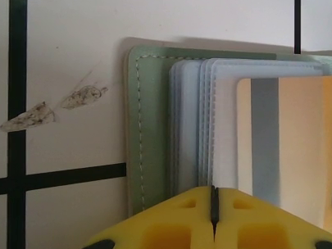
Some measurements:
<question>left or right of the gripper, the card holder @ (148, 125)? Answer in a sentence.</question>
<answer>The lateral correction needed for the card holder @ (148, 125) is to the left.</answer>
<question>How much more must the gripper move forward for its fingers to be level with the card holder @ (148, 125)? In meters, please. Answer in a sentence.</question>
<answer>Only counting the approach direction, the card holder @ (148, 125) is forward of the fingertip plane by 0.011 m.</answer>
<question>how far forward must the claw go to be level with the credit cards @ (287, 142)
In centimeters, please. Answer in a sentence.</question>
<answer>The approach-axis offset between the TCP and the credit cards @ (287, 142) is 2.4 cm.</answer>
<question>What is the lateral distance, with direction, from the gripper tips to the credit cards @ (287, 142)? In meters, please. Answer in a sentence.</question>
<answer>Measured sideways from the fingers, the position of the credit cards @ (287, 142) is 0.025 m to the right.</answer>
